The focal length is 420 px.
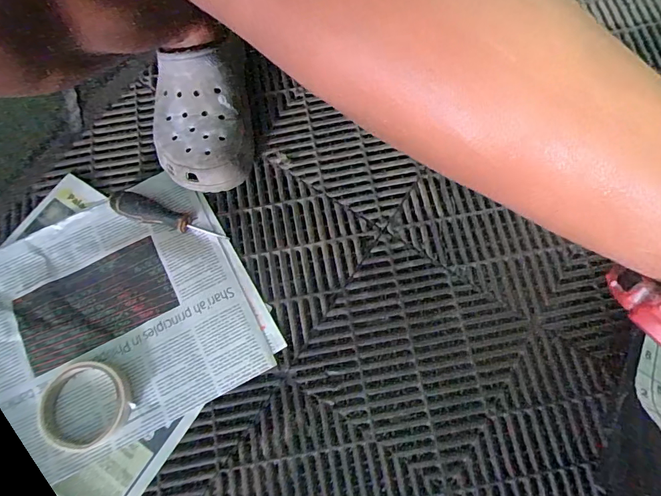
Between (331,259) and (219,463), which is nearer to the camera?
(219,463)

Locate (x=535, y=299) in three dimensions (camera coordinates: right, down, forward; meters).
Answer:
(0.236, 0.059, 0.484)

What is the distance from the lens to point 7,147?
1.924 ft

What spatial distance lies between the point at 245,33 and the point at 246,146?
36.0cm

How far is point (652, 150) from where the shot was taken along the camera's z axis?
14.4 cm

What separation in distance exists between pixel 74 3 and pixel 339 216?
34.9 centimetres

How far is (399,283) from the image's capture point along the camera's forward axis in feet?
1.599

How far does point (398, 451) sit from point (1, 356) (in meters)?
0.443

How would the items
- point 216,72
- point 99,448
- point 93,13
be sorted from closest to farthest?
point 93,13 → point 99,448 → point 216,72

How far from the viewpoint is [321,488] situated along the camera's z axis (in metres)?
0.425

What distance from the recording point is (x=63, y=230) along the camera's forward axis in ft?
1.672

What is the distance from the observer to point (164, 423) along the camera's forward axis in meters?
0.443

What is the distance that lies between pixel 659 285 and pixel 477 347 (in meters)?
0.311

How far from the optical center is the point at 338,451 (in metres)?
0.435

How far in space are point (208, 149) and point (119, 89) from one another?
203 mm

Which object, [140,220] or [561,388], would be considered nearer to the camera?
[561,388]

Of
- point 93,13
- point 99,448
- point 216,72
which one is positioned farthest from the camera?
point 216,72

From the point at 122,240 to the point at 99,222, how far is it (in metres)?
0.039

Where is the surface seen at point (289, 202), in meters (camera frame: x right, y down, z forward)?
(-0.052, -0.057, 0.528)

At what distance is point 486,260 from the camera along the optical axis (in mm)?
496

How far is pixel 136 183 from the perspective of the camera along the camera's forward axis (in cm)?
52.6

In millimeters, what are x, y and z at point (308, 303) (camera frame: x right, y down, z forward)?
(-25, 64, 487)

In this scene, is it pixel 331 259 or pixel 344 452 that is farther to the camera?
pixel 331 259
